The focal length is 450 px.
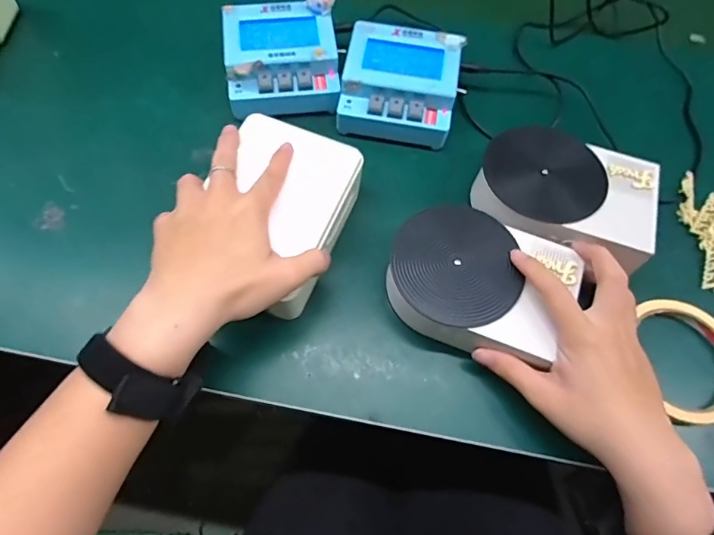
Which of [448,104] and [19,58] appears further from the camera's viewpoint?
[19,58]

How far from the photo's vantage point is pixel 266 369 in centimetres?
34.2

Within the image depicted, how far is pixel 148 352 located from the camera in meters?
0.245

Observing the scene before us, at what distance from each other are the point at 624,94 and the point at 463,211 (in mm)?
258

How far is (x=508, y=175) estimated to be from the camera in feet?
1.199

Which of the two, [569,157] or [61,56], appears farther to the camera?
[61,56]

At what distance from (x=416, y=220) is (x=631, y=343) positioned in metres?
0.168

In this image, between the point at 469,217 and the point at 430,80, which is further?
the point at 430,80

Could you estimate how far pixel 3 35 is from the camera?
0.458 m

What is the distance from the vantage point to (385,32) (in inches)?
16.89

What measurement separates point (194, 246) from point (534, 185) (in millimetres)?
263

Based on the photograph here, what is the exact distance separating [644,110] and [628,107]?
0.016 meters

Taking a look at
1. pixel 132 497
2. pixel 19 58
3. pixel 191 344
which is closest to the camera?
pixel 191 344

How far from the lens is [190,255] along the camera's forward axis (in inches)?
10.79

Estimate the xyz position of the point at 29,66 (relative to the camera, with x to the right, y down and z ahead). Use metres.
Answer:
(-0.330, -0.201, 0.452)

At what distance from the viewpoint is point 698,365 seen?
1.179 feet

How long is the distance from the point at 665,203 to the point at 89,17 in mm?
598

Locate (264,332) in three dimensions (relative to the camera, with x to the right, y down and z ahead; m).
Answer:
(-0.074, 0.052, 0.355)

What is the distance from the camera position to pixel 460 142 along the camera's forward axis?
17.28 inches

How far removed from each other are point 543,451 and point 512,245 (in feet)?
0.497

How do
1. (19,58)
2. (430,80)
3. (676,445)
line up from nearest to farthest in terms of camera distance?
1. (676,445)
2. (430,80)
3. (19,58)

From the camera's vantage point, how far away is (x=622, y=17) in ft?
1.804

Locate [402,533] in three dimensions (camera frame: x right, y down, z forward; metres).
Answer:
(0.043, 0.254, 0.421)
